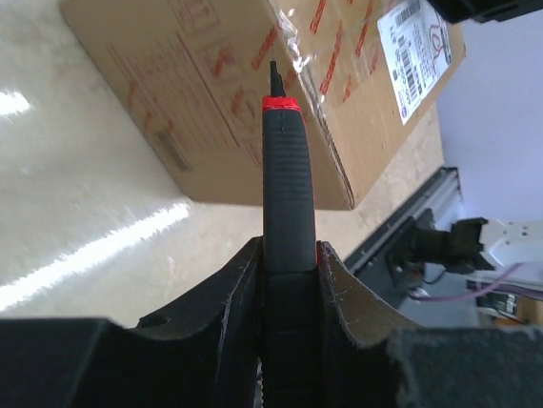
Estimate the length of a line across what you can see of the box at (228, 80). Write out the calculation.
True span ≈ 28.2 cm
Opposite edges: (107, 80), (446, 80)
Span in the image = 446 - 107 = 339 px
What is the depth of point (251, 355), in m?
0.104
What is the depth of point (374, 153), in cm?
23.9
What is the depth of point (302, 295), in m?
0.107
